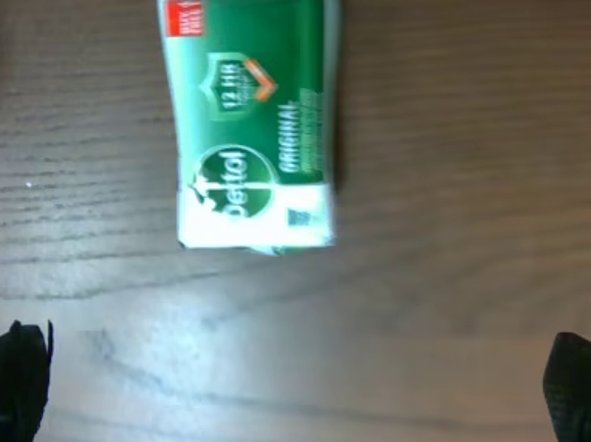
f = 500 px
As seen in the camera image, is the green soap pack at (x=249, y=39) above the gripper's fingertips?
yes

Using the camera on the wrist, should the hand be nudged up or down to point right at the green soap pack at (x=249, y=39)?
up

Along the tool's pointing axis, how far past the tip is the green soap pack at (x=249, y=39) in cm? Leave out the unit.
8.7

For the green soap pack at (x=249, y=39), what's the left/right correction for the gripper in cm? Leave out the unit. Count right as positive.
-1.5

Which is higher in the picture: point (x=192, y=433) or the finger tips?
the finger tips

